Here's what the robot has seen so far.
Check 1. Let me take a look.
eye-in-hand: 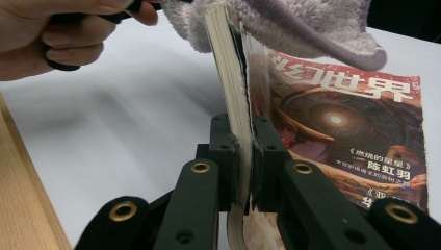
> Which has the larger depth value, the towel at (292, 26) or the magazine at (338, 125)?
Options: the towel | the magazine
the magazine
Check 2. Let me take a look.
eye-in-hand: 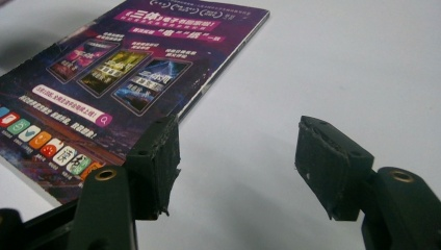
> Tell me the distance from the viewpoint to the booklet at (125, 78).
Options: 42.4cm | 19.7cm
19.7cm
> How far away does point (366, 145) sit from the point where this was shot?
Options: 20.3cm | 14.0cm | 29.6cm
14.0cm
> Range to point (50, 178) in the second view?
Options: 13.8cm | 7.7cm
13.8cm
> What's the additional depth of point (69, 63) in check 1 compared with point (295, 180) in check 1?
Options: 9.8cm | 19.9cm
9.8cm
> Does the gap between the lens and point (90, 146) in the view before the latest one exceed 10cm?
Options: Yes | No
Yes
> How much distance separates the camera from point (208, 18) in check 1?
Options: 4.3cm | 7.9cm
7.9cm
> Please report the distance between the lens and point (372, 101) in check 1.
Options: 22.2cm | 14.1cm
22.2cm
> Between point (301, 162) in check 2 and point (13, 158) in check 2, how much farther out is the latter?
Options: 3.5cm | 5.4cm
5.4cm
